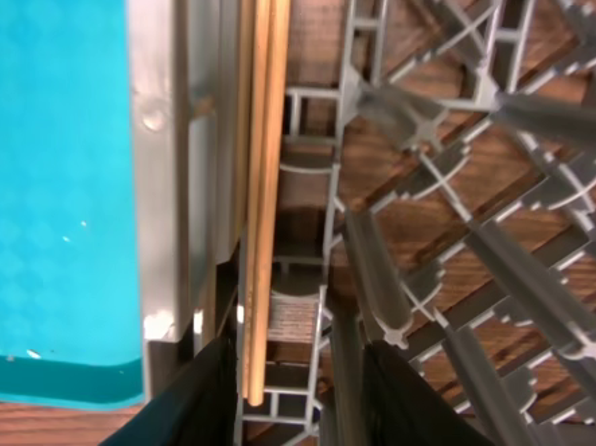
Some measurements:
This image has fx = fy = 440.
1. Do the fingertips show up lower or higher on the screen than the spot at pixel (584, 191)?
Lower.
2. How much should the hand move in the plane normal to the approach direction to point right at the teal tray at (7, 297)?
Left by 14.4cm; down by 6.1cm.
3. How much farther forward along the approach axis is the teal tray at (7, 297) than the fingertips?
10.3cm.
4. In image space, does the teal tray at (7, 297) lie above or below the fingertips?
Above.
